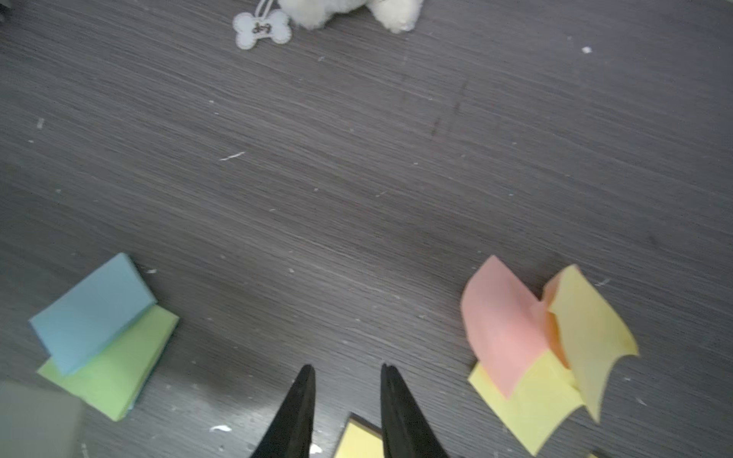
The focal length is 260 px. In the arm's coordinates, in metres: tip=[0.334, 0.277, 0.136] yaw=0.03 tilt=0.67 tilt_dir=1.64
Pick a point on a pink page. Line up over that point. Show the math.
Pink page: at (500, 307)
Going straight down, the gripper lands at: (359, 328)
Offset right in the image ≈ 0.114 m
Offset up in the image ≈ 0.017 m
Image right, in the arm's axes = (cos(yaw), sin(yaw)) = (cos(0.03), sin(0.03)) = (1.000, 0.030)
Image up, in the arm's axes = (-sin(yaw), cos(yaw)) = (-0.030, 1.000)
Move = offset right × image right + offset up × image up = 0.114 × (1.000, 0.030) + 0.017 × (-0.030, 1.000) = (0.113, 0.020) m
Goal = tip + move = (0.334, 0.277) + (0.113, 0.020) = (0.447, 0.297) m
Distance to move = √(0.113² + 0.020²) = 0.115 m
Already lined up (within 0.02 m)? 0.115 ≥ 0.02, so no
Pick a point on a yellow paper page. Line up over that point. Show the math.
Yellow paper page: at (546, 398)
Going straight down, the gripper lands at: (359, 328)
Offset right in the image ≈ 0.146 m
Offset up in the image ≈ -0.047 m
Image right, in the arm's axes = (cos(yaw), sin(yaw)) = (cos(0.03), sin(0.03)) = (1.000, 0.030)
Image up, in the arm's axes = (-sin(yaw), cos(yaw)) = (-0.030, 1.000)
Move = offset right × image right + offset up × image up = 0.146 × (1.000, 0.030) + (-0.047) × (-0.030, 1.000) = (0.147, -0.043) m
Goal = tip + move = (0.334, 0.277) + (0.147, -0.043) = (0.481, 0.234) m
Distance to move = √(0.147² + (-0.043)²) = 0.153 m
Already lined up (within 0.02 m)? 0.153 ≥ 0.02, so no
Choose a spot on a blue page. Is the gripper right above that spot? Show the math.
Blue page: at (85, 320)
Going straight down, the gripper lands at: (359, 328)
Offset right in the image ≈ -0.219 m
Offset up in the image ≈ 0.006 m
Image right, in the arm's axes = (cos(yaw), sin(yaw)) = (cos(0.03), sin(0.03)) = (1.000, 0.030)
Image up, in the arm's axes = (-sin(yaw), cos(yaw)) = (-0.030, 1.000)
Move = offset right × image right + offset up × image up = -0.219 × (1.000, 0.030) + 0.006 × (-0.030, 1.000) = (-0.219, -0.001) m
Goal = tip + move = (0.334, 0.277) + (-0.219, -0.001) = (0.115, 0.276) m
Distance to move = √((-0.219)² + (-0.001)²) = 0.219 m
Lined up (within 0.02 m)? 0.219 ≥ 0.02, so no
